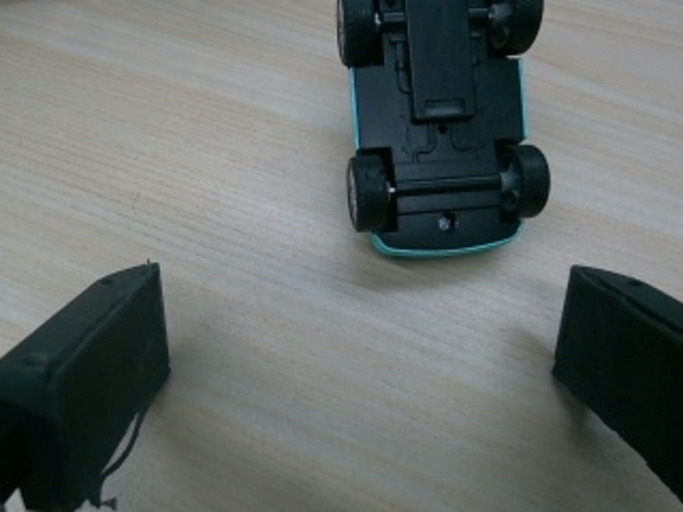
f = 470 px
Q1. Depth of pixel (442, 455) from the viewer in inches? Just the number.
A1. 3.7

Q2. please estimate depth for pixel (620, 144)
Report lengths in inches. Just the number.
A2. 5.3

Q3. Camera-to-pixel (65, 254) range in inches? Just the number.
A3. 4.4

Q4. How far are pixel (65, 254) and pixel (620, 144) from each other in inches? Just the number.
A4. 6.0

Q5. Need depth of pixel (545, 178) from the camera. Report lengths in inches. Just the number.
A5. 3.9

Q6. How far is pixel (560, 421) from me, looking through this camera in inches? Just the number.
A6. 3.8

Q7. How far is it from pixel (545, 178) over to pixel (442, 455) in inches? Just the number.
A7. 2.4

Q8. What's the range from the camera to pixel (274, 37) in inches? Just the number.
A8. 6.0

